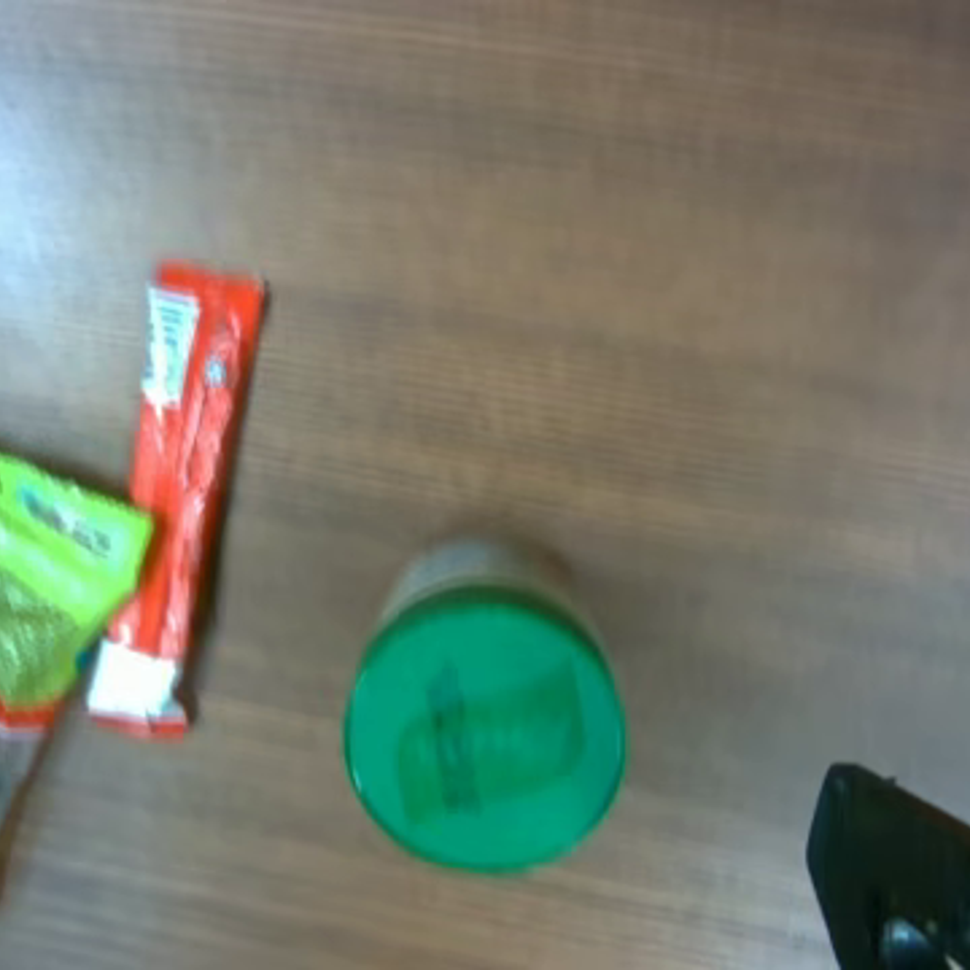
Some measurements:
If a flashlight at the red-orange packet at x=203, y=305 were aimed straight at the green lid, which way across the photo would its beam point, right or left? right
If you convert top-origin pixel y to y-up coordinates using y' = height - y, which has the larger y', the red-orange packet at x=203, y=305 or the green lid? the red-orange packet
With x increasing to the right across the image, is the x-coordinate of the red-orange packet at x=203, y=305 less than that of the green lid? yes
If you crop this photo a little at a time from the top edge, which of the red-orange packet at x=203, y=305 or the green lid gets cut off first? the red-orange packet
